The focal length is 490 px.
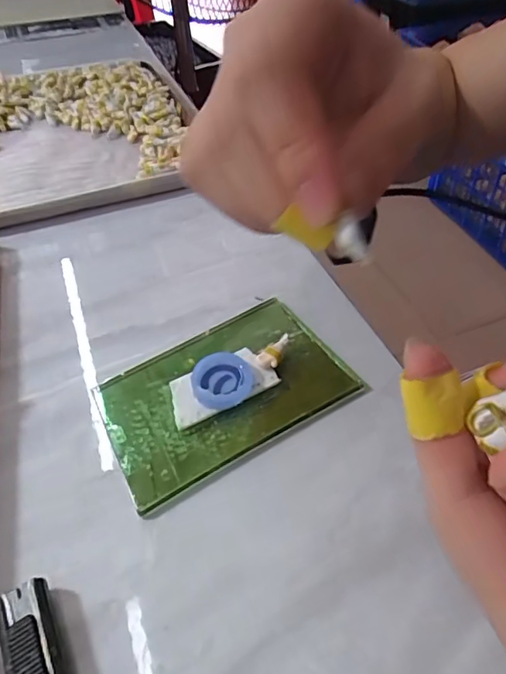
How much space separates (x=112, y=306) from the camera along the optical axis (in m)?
0.266

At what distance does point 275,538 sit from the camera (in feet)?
0.599

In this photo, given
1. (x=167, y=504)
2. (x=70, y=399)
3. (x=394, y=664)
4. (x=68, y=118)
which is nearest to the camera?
(x=394, y=664)

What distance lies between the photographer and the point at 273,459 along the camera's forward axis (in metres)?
0.202

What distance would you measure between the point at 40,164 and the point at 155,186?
0.095 metres

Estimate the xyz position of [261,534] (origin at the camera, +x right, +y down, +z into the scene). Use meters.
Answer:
(0.003, 0.071, 0.184)

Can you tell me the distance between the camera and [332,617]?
16.4cm

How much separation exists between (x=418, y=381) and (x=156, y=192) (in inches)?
10.23

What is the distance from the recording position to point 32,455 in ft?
0.688

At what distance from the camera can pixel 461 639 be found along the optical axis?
0.518 feet

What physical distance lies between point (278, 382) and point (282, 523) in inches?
2.32

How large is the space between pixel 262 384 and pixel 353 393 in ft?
0.136

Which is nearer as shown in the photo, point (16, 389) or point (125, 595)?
point (125, 595)

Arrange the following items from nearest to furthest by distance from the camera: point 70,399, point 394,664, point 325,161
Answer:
point 325,161 → point 394,664 → point 70,399

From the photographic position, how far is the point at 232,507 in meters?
0.191

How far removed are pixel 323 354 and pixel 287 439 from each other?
4.7cm

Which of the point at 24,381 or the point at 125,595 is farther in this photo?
the point at 24,381

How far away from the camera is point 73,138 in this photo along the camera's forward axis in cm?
39.3

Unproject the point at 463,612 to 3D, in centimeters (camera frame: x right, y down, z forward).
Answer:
(6.8, 8.9, 16.2)

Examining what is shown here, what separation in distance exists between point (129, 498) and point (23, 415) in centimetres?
6.7

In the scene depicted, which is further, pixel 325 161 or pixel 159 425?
pixel 159 425

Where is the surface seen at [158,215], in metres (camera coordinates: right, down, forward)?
(-0.061, -0.080, 0.319)

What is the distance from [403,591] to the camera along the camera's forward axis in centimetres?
16.7
